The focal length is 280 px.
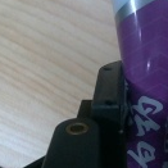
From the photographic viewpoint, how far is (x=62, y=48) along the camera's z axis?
7.49 inches

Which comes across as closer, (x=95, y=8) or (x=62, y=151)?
(x=62, y=151)

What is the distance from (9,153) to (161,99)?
13.0 centimetres

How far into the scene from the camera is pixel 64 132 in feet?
0.23

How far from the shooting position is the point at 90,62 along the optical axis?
0.606ft

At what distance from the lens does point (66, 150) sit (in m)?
0.07

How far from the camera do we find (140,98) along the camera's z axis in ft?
0.28

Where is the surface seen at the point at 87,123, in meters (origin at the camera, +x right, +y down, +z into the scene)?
(0.001, 0.010, 0.074)

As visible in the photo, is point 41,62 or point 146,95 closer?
point 146,95

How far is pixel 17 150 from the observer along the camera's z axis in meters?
0.19

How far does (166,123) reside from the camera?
0.287 ft

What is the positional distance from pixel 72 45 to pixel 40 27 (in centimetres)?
2.6

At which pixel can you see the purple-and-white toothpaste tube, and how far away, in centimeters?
(157, 28), 7.9 centimeters

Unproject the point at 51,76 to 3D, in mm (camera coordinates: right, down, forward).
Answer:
(-20, -5, 189)

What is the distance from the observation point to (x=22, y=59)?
7.67 inches

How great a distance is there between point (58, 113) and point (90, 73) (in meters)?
0.03

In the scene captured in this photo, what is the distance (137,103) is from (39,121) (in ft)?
0.36

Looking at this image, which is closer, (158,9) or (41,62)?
(158,9)
